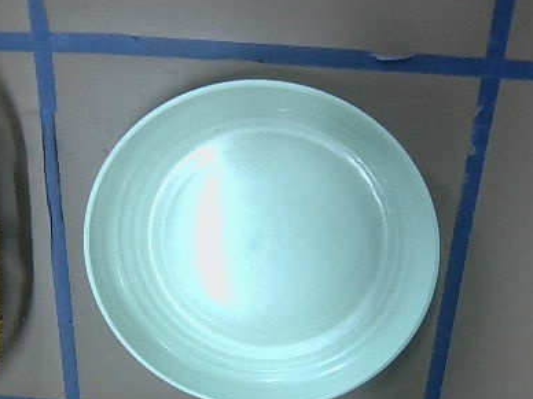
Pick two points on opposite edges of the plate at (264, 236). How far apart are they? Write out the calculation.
Physical size ~ 19.6 cm
Edges: (84, 244), (437, 244)
Size in pixels = 437 - 84 = 353 px
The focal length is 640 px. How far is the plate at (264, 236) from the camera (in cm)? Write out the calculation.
Distance = focal length * physical size / size in pixels = 640 * 19.6 / 353 = 35.5 cm
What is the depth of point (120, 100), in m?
0.349
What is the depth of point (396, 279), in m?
0.370
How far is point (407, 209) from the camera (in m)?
0.351
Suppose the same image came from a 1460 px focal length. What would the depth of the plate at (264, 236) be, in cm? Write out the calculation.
Distance = focal length * physical size / size in pixels = 1460 * 19.6 / 353 = 81.1 cm
